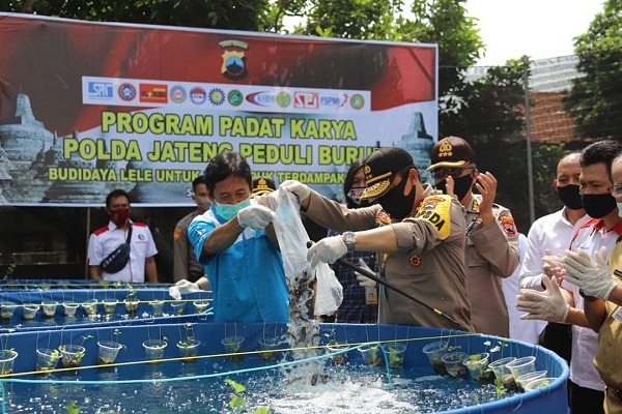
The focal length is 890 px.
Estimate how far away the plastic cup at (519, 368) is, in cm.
330.3
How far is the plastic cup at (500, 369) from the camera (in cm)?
339.8
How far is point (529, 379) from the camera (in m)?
3.23
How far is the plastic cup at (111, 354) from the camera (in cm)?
393.4
